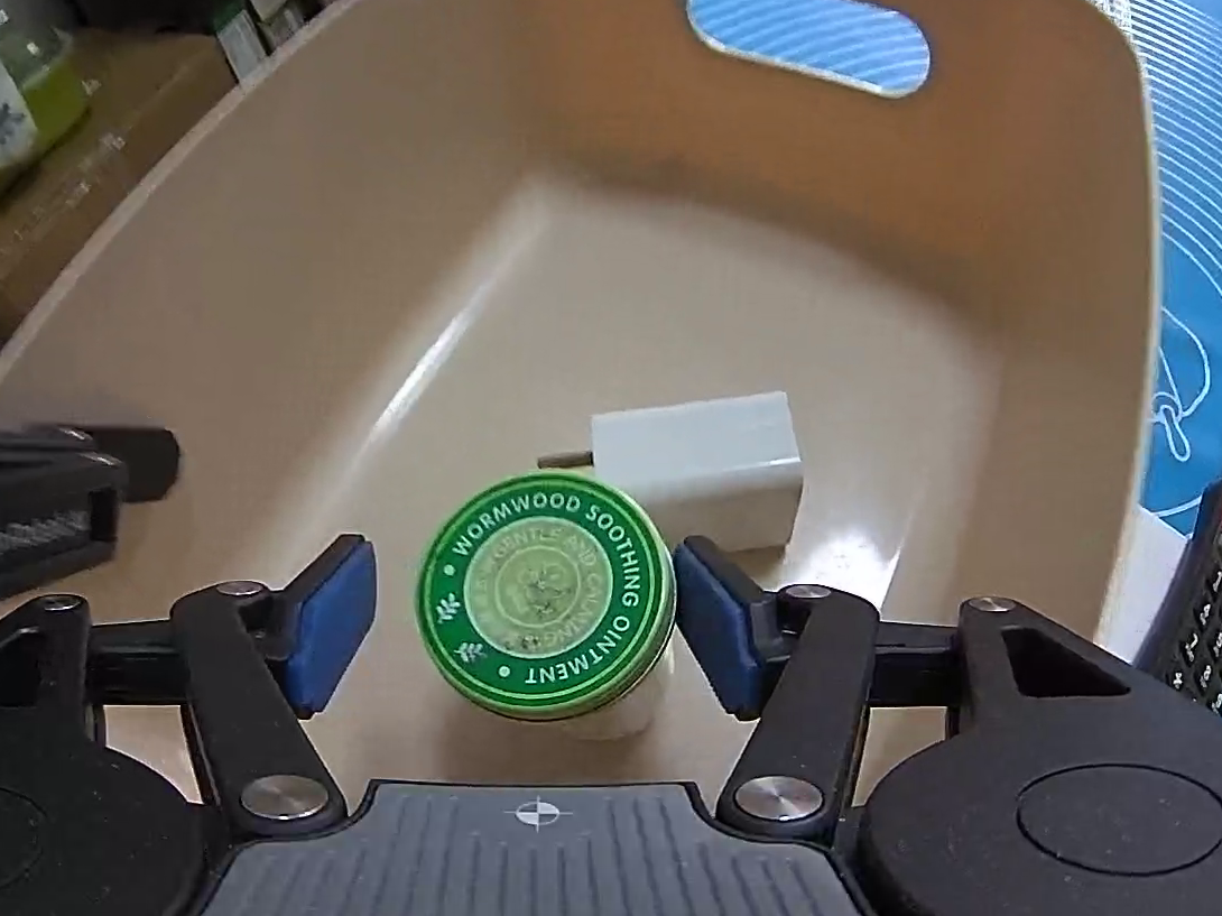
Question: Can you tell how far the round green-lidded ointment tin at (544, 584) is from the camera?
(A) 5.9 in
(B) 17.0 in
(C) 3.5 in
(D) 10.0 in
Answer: A

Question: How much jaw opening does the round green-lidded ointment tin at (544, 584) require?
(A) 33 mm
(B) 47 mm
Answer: B

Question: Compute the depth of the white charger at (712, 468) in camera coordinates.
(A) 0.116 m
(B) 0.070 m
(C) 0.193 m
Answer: C

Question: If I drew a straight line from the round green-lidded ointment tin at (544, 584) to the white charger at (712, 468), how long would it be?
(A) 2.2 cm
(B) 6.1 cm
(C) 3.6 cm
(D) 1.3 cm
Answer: B

